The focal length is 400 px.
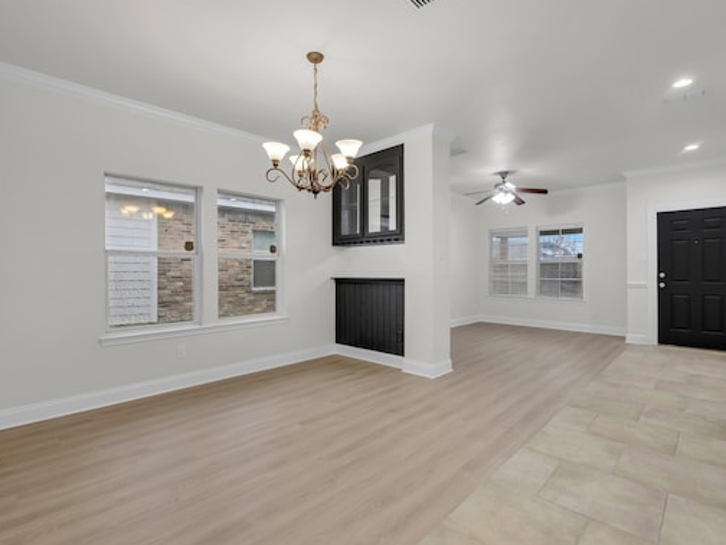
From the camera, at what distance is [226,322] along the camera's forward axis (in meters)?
4.48

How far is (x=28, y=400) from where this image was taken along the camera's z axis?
3.20 metres

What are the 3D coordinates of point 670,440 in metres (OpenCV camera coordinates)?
(2.17, 1.18, 2.75)

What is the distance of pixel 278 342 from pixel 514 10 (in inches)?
158

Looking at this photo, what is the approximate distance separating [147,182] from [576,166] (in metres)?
5.87

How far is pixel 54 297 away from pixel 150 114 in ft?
6.17

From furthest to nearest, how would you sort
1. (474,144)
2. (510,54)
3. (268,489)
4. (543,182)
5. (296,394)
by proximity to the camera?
(543,182)
(474,144)
(296,394)
(510,54)
(268,489)

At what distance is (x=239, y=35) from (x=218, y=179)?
1888mm

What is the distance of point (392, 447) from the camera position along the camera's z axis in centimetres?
271

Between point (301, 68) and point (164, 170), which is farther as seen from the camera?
point (164, 170)

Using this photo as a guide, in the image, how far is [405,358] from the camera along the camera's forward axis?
15.4 ft

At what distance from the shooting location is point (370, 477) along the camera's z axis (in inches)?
91.6

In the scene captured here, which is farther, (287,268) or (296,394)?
(287,268)

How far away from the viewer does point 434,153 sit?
4.43 meters

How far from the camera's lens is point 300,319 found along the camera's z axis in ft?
17.0

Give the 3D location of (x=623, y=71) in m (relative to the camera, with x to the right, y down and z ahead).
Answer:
(2.09, -1.61, 3.18)

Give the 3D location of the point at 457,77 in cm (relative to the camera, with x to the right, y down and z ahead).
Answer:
(78, -160, 328)

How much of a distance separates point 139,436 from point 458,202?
7.11 metres

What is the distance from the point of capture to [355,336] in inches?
211

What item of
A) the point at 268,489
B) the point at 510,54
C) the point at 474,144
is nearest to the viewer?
the point at 268,489

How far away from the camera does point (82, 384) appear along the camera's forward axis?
3.46 meters

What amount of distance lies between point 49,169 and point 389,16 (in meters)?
2.95

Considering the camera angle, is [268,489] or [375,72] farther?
[375,72]
